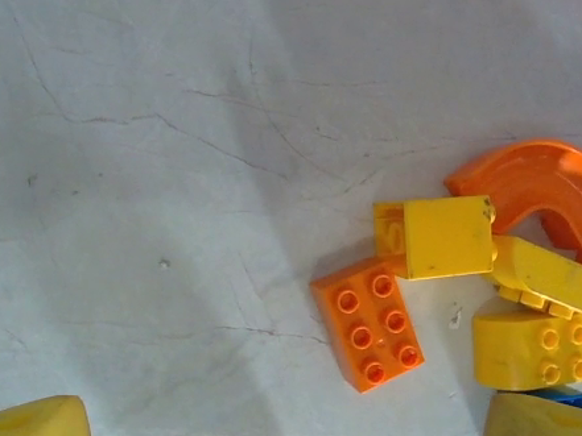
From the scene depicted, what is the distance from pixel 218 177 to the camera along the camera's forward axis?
217 mm

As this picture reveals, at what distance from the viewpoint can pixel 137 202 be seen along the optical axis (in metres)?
0.209

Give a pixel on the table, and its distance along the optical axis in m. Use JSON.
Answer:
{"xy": [104, 108], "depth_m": 0.206}

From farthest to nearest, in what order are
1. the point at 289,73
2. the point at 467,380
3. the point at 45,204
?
1. the point at 467,380
2. the point at 289,73
3. the point at 45,204

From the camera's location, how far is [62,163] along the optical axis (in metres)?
0.202

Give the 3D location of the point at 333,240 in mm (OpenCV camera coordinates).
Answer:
(19, 10, 230)

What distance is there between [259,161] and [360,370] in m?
0.097

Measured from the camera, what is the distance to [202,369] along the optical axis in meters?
0.216

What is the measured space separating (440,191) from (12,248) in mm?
184

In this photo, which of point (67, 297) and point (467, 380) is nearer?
point (67, 297)

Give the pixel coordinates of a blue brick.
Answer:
(557,395)

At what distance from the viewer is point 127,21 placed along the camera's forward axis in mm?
208

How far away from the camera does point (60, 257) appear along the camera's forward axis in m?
0.202

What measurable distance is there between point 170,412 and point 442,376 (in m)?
0.125

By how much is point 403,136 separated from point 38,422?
7.73 inches

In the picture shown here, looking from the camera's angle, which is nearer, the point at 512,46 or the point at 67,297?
the point at 67,297

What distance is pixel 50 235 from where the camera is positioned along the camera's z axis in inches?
7.91

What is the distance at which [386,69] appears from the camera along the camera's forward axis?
0.236 m

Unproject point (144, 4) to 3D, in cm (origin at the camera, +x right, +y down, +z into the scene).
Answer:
(-6.0, -8.7, 21.0)
